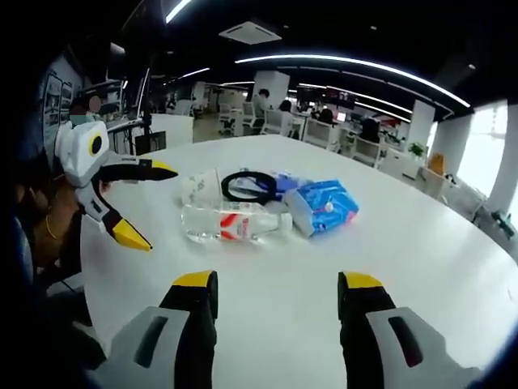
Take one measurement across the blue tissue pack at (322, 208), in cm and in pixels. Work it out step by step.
Actual span ≈ 9.6 cm
Opposite edges: (313, 183), (330, 228)
Span in pixels = √((330 - 313)² + (228 - 183)²) = 48 px
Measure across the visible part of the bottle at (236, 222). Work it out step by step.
Actual span ≈ 6.2 cm
Opposite edges: (236, 202), (237, 240)
Span in pixels = √((237 - 236)² + (240 - 202)²) = 38 px
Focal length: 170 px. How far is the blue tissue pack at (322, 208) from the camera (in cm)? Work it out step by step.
Distance = focal length · actual span / span in pixels = 170 · 9.6 / 48 = 34.0 cm
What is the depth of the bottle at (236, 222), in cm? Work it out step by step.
Distance = focal length · actual span / span in pixels = 170 · 6.2 / 38 = 27.7 cm
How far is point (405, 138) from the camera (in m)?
4.15
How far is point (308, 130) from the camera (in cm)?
275.4
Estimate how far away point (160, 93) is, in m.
3.98
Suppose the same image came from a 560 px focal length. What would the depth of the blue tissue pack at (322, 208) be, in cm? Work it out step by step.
Distance = focal length · actual span / span in pixels = 560 · 9.6 / 48 = 112.0 cm
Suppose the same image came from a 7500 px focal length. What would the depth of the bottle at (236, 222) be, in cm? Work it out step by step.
Distance = focal length · actual span / span in pixels = 7500 · 6.2 / 38 = 1223.7 cm
